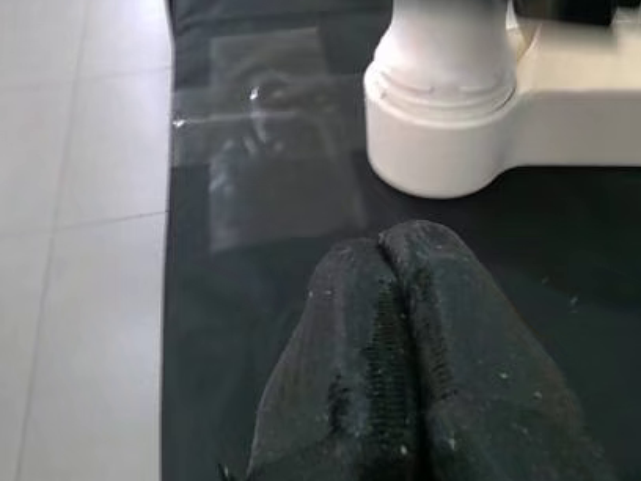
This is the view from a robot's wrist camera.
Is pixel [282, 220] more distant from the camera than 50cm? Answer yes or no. No
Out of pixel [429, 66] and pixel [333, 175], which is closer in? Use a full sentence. Of pixel [333, 175] and pixel [429, 66], the one nearer the lens is pixel [429, 66].
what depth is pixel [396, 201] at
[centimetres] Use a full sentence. The range from the camera to pixel [396, 201] is 25.8cm.
